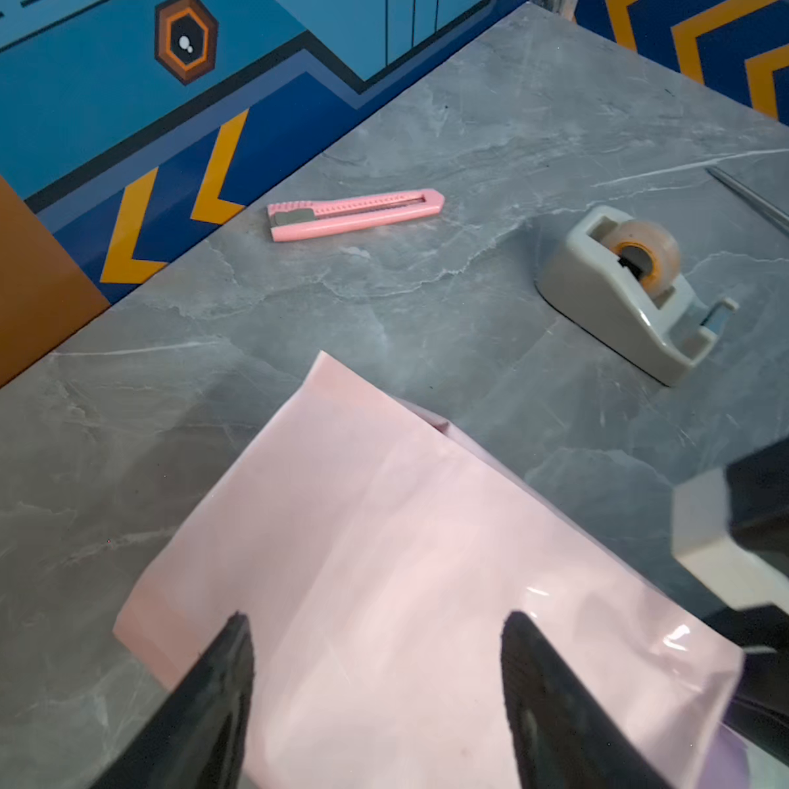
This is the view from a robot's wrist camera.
<question>Assuming camera axes x right, y up, z backward, what's the position vector of the slim pink plastic cutter with respect to the gripper fingertips, in centimeters?</question>
<answer>(-1.9, 17.9, -25.8)</answer>
<question>In centimeters, how far is the rounded beige tape dispenser from the fingertips along x, y and z, given camera axes x right, y up, z backward? Positive values mean it lies in that axis's positive direction from the fingertips.</question>
<answer>(16.4, 11.1, -19.0)</answer>
